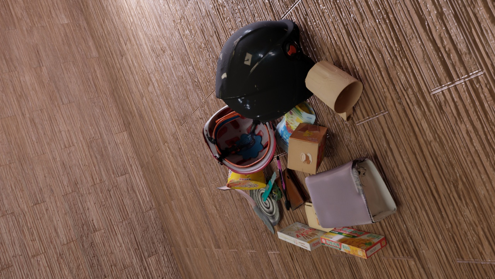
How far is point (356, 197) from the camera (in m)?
0.813
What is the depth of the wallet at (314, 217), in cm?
104.2
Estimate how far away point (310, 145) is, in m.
0.883
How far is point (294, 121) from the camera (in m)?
0.997
